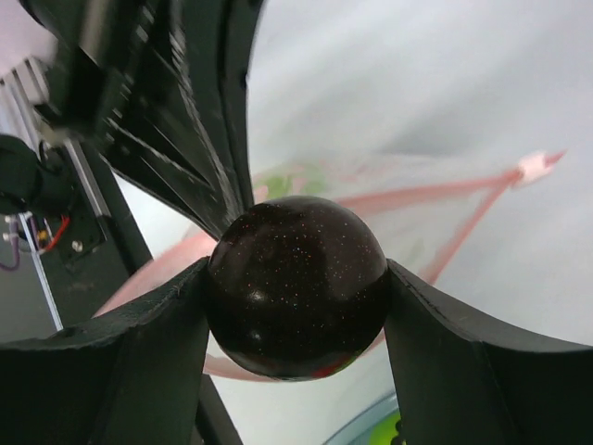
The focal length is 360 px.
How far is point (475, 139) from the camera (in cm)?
42.8
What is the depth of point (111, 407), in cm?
6.5
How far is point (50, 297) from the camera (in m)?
0.52
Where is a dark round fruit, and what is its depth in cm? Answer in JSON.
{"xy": [295, 278], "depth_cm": 11.3}
